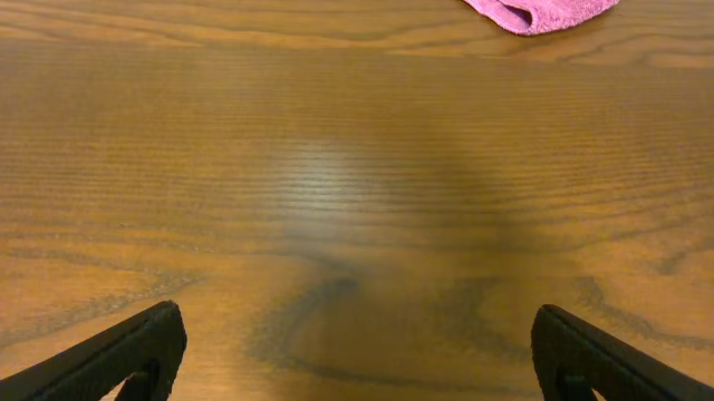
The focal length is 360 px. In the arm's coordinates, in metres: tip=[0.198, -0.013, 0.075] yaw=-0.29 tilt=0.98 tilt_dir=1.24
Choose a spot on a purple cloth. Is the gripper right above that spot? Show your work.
Purple cloth: pixel (529, 17)
Where the gripper would land: (342, 369)
Error right in the picture ~ 0.153 m
Error up in the picture ~ 0.277 m
Picture right, in the arm's axes = (cos(yaw), sin(yaw)) = (cos(-0.29), sin(-0.29)) = (0.958, -0.286)
Picture up, in the arm's axes = (-sin(yaw), cos(yaw)) = (0.286, 0.958)
Move = error right * picture right + error up * picture up = 0.153 * (0.958, -0.286) + 0.277 * (0.286, 0.958) = (0.226, 0.222) m
Target = tip + move = (0.198, -0.013) + (0.226, 0.222) = (0.424, 0.209) m
Distance to move = sqrt(0.226**2 + 0.222**2) = 0.317 m
Lined up (within 0.02 m)? 0.317 >= 0.02, so no
